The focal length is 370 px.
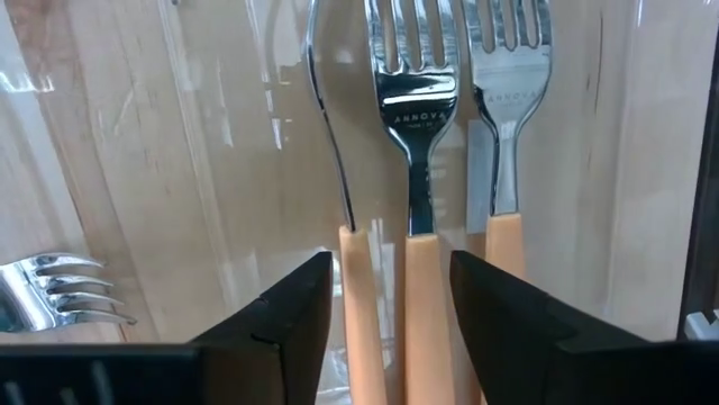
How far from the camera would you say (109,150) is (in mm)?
111

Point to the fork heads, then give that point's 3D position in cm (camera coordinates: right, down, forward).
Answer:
[415, 68], at (1.5, -3.9, 10.4)

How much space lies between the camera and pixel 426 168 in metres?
0.11

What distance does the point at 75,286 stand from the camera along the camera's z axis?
12.0cm

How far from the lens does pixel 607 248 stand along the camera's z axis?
143 mm

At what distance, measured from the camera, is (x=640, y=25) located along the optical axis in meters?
0.12

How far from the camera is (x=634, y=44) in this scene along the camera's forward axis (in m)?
0.12

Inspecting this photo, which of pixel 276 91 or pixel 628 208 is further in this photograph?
pixel 628 208

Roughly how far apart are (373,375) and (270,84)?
100mm

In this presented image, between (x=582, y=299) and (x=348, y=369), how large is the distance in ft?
0.33

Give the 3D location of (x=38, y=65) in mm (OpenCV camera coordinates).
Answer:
(-93, -40, 104)

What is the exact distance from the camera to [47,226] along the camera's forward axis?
0.376 ft

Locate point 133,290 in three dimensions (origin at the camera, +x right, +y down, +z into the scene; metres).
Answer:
(-0.078, 0.029, 0.123)

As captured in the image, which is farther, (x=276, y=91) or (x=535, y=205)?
(x=535, y=205)

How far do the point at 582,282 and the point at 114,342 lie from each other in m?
0.18

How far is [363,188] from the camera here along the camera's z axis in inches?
4.88

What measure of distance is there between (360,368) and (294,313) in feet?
0.21
